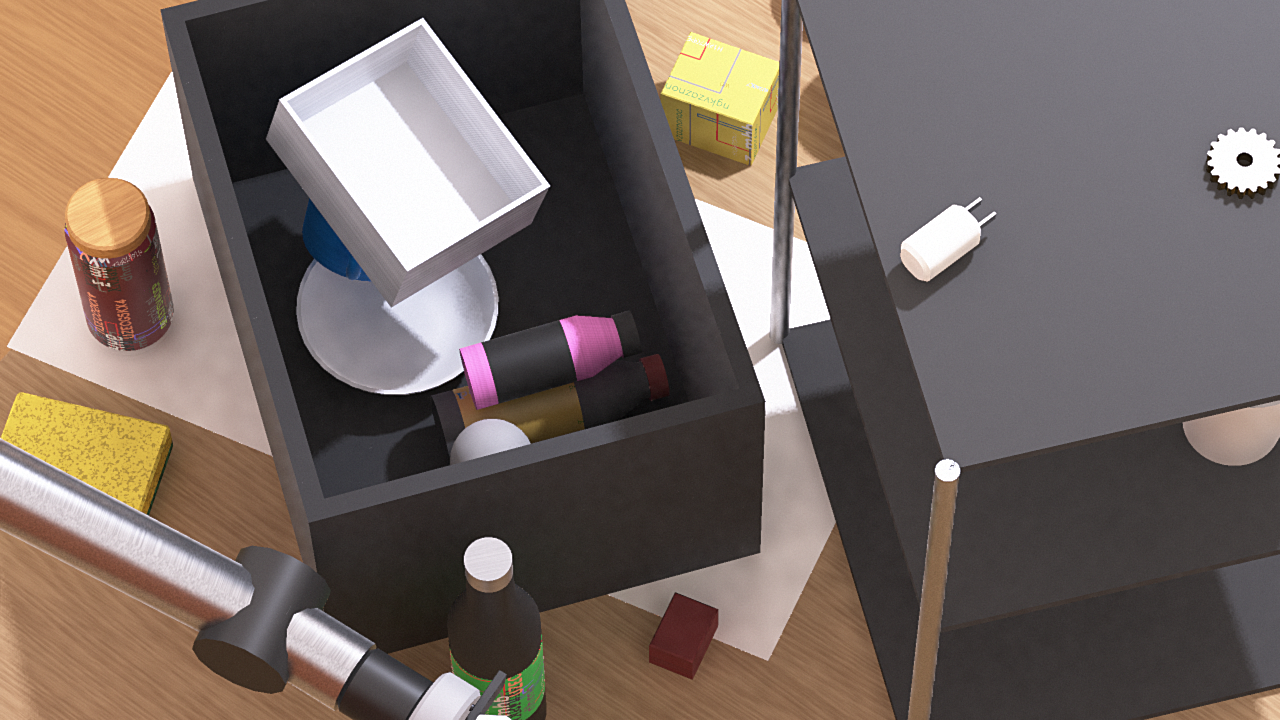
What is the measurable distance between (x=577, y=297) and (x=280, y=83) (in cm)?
25.6

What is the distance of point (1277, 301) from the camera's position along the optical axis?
2.55 m

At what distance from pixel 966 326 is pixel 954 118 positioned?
14.2cm

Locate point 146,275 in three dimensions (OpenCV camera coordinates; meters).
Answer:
(-0.335, -0.057, 2.963)

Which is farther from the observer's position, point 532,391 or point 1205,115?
point 532,391

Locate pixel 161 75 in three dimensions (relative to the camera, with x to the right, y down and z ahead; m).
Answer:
(-0.450, -0.268, 4.098)

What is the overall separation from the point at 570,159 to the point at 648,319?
5.60 inches

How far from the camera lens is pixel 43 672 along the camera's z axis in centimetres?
292.7

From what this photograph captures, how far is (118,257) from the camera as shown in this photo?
2.93m

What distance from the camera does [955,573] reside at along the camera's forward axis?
270.6cm

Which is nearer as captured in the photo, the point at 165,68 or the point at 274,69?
the point at 274,69

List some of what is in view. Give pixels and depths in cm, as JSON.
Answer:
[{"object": "bottle", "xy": [546, 356], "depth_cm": 292.6}, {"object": "box", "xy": [721, 98], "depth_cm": 307.1}]

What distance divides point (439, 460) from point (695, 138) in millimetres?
309

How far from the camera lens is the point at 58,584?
9.704 feet

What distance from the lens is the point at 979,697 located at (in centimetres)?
290.4

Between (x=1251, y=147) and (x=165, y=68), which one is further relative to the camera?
(x=165, y=68)

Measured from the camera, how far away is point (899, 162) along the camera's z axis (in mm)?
2595

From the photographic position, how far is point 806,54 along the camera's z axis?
3.16 metres
